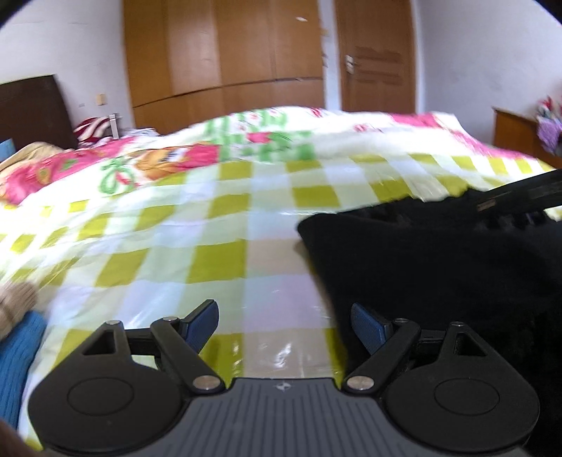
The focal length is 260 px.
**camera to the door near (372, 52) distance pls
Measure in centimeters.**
200.0 centimeters

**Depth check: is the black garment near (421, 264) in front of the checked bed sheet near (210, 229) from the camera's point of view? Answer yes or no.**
yes

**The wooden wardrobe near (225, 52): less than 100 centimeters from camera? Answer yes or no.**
no

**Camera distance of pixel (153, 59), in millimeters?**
1559 millimeters

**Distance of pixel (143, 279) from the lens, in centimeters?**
21.9 centimeters

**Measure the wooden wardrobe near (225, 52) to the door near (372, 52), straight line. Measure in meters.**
1.480 meters

